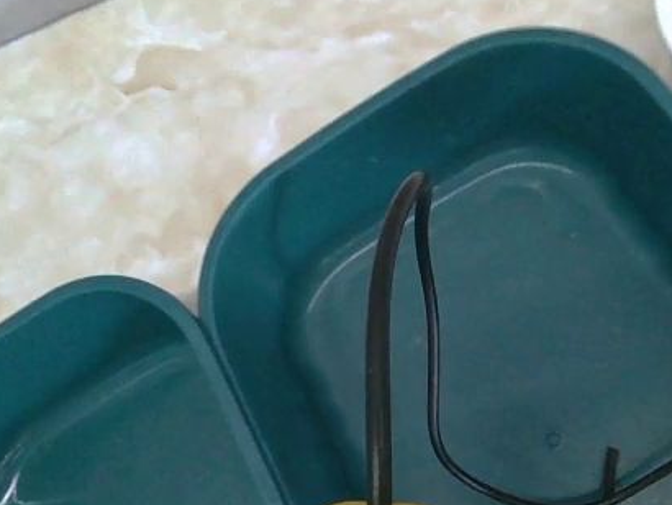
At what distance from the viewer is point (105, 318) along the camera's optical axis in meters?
0.24

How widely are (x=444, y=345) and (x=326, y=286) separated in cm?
5.4

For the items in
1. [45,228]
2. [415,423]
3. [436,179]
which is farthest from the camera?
[45,228]

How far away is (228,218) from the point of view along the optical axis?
0.22 m

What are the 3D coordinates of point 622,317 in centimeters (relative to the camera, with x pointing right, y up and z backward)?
(10.6, -2.4, -23.1)

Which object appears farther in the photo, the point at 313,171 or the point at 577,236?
the point at 577,236

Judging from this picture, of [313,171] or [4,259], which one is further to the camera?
[4,259]

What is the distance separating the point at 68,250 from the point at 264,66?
0.13 meters

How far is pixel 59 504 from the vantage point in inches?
10.82

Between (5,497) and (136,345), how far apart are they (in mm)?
95

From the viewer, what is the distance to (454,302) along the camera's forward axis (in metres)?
0.25

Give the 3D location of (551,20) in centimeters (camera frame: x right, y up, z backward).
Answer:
(9.4, 10.0, -28.3)

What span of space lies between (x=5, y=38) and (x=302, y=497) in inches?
12.38

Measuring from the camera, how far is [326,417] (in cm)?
24.6

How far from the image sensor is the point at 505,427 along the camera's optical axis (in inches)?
9.15

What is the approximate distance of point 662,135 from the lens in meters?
0.20

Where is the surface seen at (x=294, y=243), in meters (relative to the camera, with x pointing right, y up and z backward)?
(-0.015, 0.003, -0.241)

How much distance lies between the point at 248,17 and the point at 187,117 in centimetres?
5.9

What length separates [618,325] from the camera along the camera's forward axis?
0.758 feet

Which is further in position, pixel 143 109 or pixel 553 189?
pixel 143 109

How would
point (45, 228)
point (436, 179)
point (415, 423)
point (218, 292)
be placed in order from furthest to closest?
point (45, 228), point (436, 179), point (415, 423), point (218, 292)

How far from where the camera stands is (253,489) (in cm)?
25.0

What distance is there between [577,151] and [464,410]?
108mm
